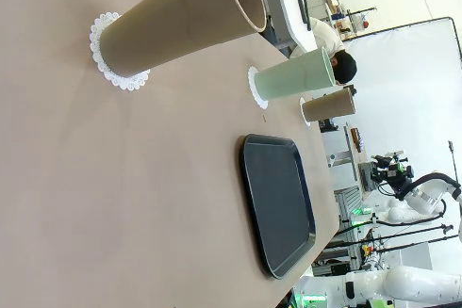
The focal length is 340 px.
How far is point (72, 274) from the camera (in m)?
0.23
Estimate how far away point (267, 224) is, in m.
0.62
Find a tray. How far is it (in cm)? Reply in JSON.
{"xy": [278, 203], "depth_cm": 69.6}
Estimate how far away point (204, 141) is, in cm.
46.8
